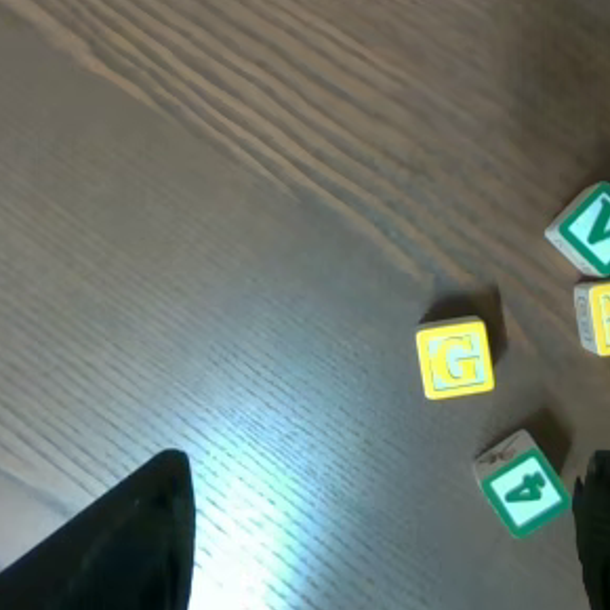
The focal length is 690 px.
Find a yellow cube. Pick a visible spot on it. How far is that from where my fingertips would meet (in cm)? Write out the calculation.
Where the fingertips would meet: at (371, 491), depth ≈ 9.5 cm
Yellow cube: at (455, 375), depth ≈ 29.4 cm
Ahead = object depth - fingertip depth = 29.4 - 9.5 = 19.9 cm
Right of the fingertips ≈ 3.4 cm
Down from the fingertips ≈ 2.0 cm
Total distance = sqrt(ahead^2 + right^2 + down^2) = sqrt(19.9^2 + 3.4^2 + 2.0^2) = 20.3 cm
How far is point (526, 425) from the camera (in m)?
0.32
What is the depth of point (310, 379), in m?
0.33
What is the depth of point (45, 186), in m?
0.34
